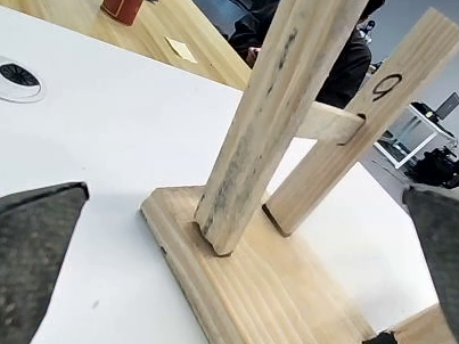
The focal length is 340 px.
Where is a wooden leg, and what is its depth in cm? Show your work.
Location: (433, 42)
Edges: (277, 225), (450, 22)
Span in the image = √((450 - 277)² + (225 - 22)²) = 267 px
True span ≈ 20.7 cm
Distance = focal length × true span / span in the image = 340 × 20.7 / 267 = 26.4 cm
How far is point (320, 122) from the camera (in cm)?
22.7
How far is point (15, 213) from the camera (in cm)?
6.6
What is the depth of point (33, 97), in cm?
28.7
